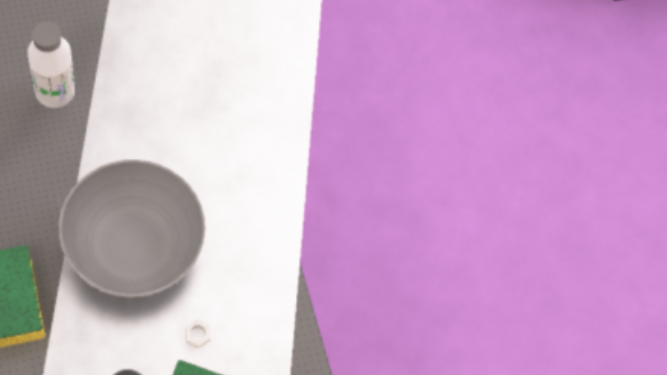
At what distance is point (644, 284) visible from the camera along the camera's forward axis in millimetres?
2011

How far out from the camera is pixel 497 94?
6.931 feet

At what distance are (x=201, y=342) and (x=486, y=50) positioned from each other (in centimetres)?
123.1

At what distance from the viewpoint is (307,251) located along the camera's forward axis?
1914 millimetres

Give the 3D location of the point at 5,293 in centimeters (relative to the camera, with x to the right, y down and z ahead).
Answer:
(-33.8, 11.0, 104.9)

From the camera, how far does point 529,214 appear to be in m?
2.024

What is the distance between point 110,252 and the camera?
112.1 cm

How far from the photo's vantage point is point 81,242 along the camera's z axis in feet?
3.627

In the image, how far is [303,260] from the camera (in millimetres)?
1906

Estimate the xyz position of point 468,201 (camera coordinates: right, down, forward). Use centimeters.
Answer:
(25.8, 2.6, 201.1)

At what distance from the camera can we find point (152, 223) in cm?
114.2

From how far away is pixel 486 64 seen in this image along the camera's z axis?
7.005 feet

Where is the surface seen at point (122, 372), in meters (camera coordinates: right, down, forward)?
(-0.215, 0.189, 1.043)
